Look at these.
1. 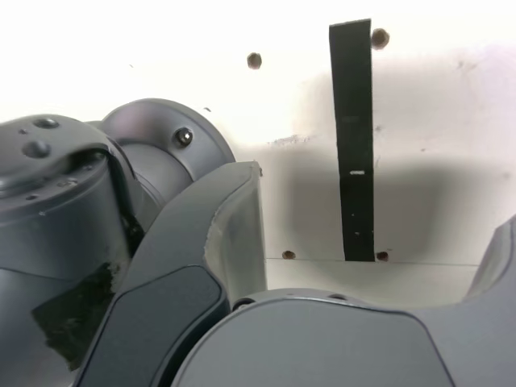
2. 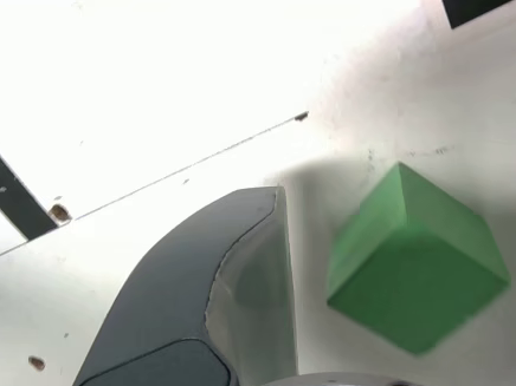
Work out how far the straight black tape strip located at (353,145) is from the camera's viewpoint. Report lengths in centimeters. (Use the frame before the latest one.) 18.2 cm.
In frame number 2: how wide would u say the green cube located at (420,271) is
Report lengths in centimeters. 5.5 cm.
